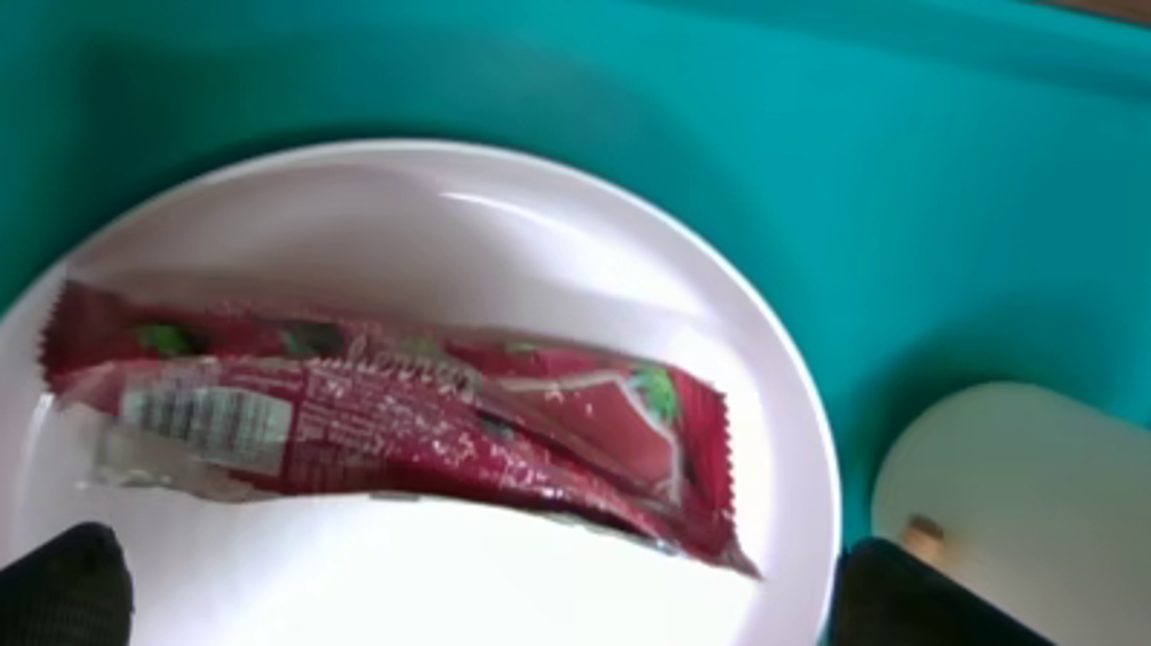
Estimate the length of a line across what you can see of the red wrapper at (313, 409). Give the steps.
Real size ≈ 13.4 cm
Edges: (45, 371), (727, 469)
Size in pixels = sqrt((727 - 45)^2 + (469 - 371)^2) = 689 px
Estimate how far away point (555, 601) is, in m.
0.219
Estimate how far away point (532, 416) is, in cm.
17.3
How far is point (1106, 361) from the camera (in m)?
0.223
